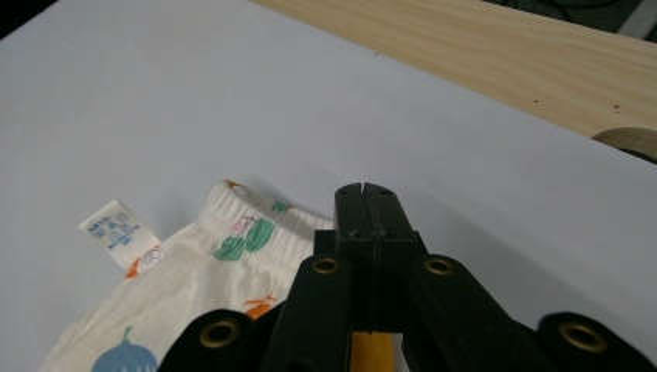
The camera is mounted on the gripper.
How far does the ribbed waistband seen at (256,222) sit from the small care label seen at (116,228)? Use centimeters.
Around 7.4 cm.
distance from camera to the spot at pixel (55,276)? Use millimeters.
The depth is 188 mm.
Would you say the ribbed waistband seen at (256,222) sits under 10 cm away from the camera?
No.
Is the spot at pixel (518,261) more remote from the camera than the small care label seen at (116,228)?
No.
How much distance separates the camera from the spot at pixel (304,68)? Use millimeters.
Roughly 222 mm from the viewpoint.
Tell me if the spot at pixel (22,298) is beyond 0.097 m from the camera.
Yes.
